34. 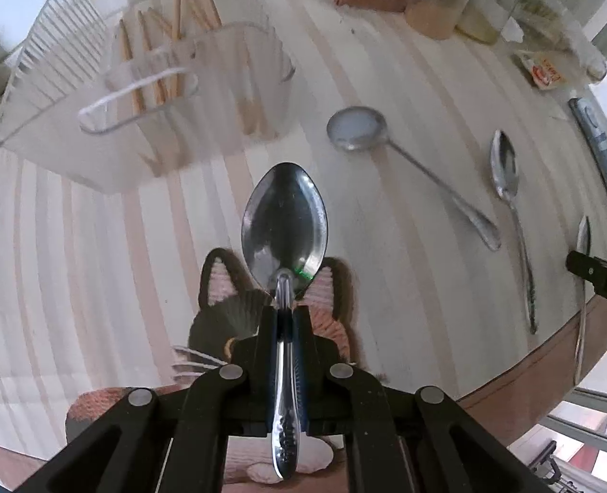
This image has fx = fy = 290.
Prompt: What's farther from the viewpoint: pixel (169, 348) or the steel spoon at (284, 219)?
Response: From the camera's viewpoint, the farther of pixel (169, 348) and the steel spoon at (284, 219) is pixel (169, 348).

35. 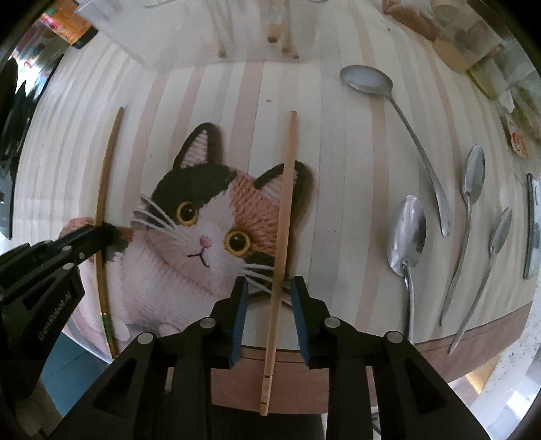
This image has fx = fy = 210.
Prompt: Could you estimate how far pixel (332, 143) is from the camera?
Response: From where the picture was taken, pixel (332, 143) is about 4.7 in away.

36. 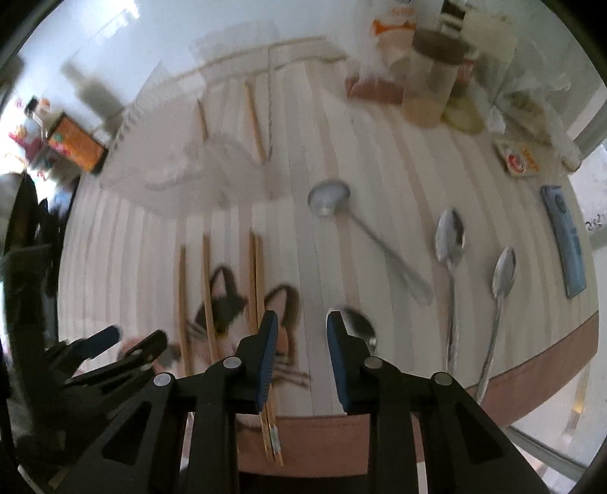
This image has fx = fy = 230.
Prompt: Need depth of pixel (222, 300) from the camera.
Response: The distance from the camera to pixel (222, 300) is 8.4 in.

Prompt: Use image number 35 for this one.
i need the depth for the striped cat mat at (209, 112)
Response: Measured from the camera, the striped cat mat at (209, 112) is 4.8 in away.

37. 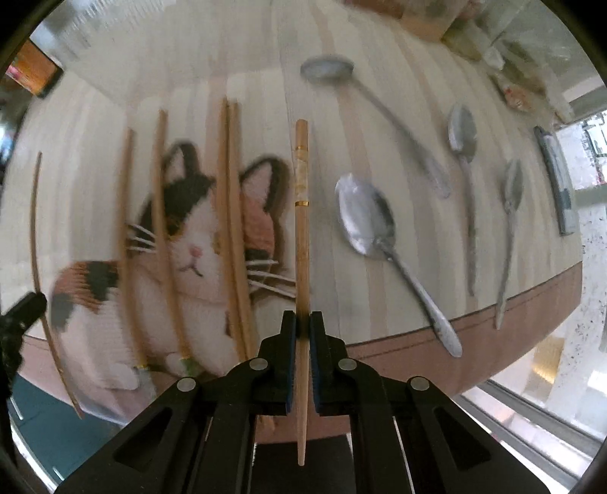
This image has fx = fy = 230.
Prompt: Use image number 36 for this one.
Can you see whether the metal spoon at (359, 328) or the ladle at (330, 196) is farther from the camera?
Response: Of the metal spoon at (359, 328) and the ladle at (330, 196), the more remote from the camera is the ladle.

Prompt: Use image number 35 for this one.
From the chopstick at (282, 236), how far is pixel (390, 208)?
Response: The distance of the chopstick at (282, 236) from pixel (390, 208) is about 2.9 in.

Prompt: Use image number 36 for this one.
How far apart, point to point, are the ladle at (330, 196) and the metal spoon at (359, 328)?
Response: The direct distance between the ladle at (330, 196) and the metal spoon at (359, 328) works out to 4.9 in.

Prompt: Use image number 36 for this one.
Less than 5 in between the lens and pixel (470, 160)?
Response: no

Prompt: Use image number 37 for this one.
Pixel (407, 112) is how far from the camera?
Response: Pixel (407, 112) sits 5.2 in from the camera.

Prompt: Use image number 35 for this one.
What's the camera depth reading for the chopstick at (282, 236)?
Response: The chopstick at (282, 236) appears at a camera distance of 4.9 in.

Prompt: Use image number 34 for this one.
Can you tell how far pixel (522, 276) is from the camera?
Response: Pixel (522, 276) has a depth from the camera of 7.0 in.

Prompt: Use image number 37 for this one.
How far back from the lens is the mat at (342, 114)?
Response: The camera depth at the mat at (342, 114) is 5.1 in.

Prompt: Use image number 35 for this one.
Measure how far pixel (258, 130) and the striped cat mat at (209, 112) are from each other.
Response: The distance separating pixel (258, 130) and the striped cat mat at (209, 112) is roughly 1.5 in.

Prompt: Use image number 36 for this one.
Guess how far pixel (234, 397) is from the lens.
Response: Looking through the camera, pixel (234, 397) is about 2.4 in away.

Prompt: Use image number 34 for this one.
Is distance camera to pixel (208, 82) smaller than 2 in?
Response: no

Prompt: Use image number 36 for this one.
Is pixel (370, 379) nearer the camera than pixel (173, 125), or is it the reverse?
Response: From the camera's viewpoint, the closer of pixel (370, 379) and pixel (173, 125) is pixel (370, 379).

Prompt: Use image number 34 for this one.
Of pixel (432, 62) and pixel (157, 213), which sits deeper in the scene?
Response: Ranking pixel (432, 62) and pixel (157, 213) by depth, the farther comes out as pixel (432, 62).

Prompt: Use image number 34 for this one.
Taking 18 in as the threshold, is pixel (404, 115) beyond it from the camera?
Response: no

